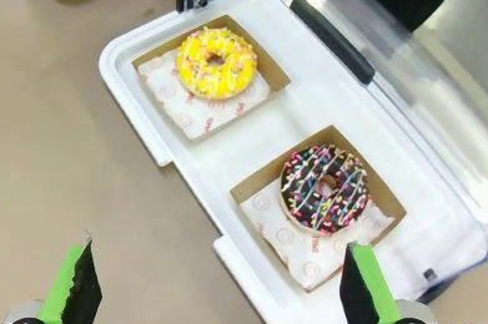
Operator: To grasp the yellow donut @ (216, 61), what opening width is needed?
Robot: 9.2cm.
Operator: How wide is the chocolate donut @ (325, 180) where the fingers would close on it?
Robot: 8.8cm.
